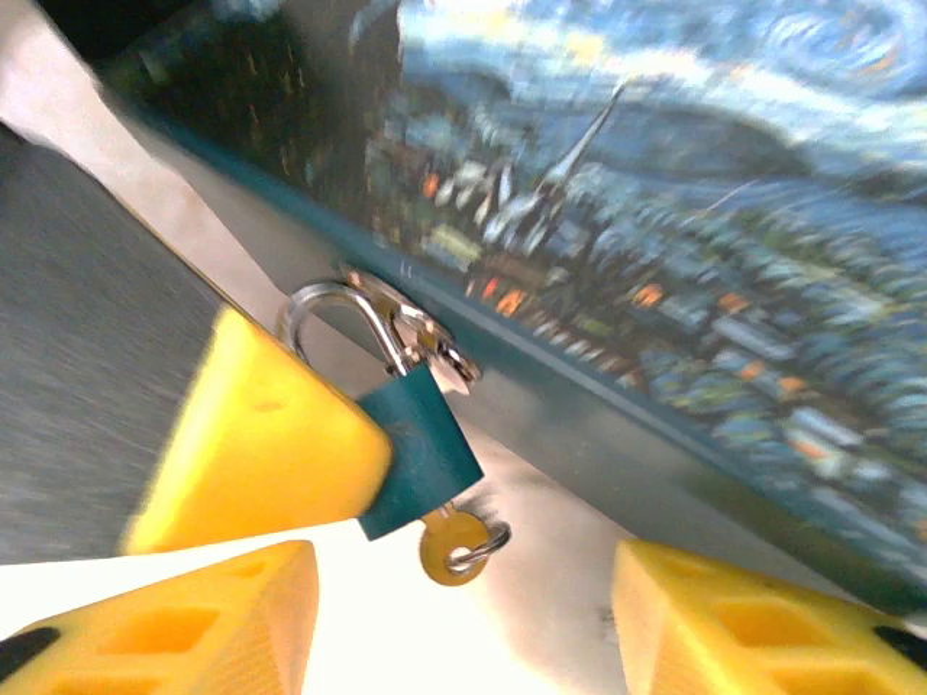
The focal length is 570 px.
**Question:** Find the distance between the padlock at <436, 466> and the camera. Use metres.
**Answer:** 0.102m.

**Question:** Which way, and how far, should the hand shift sideways to be centered on the padlock at <436, 466>? Use metres.
**Answer:** Left 0.005m.

**Question:** by how far is the padlock at <436, 466> above or below the gripper axis in the wrist cam image
Use metres.
**Answer:** Up 0.010m.

